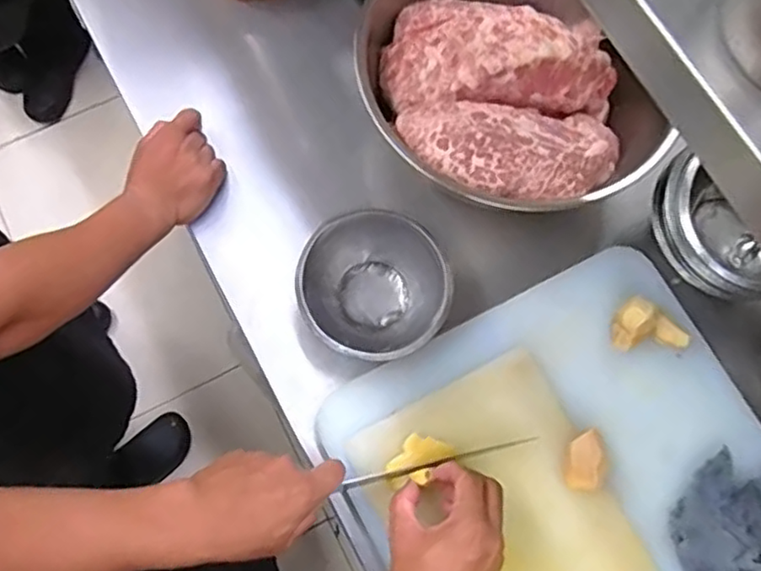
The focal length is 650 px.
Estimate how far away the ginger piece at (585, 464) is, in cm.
61.2
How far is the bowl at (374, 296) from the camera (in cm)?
67.3
